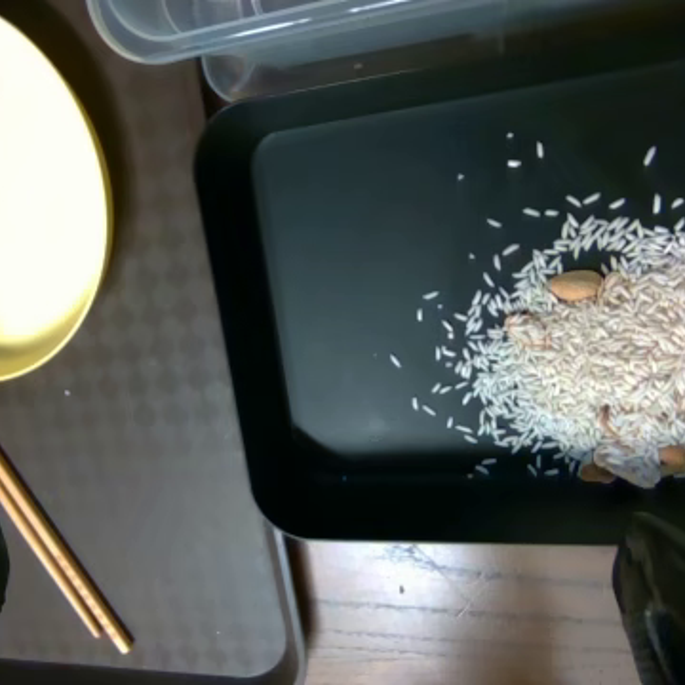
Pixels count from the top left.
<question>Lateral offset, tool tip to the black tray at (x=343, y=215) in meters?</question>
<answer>0.017 m right</answer>
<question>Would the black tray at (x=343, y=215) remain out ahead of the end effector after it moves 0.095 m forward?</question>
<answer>yep</answer>
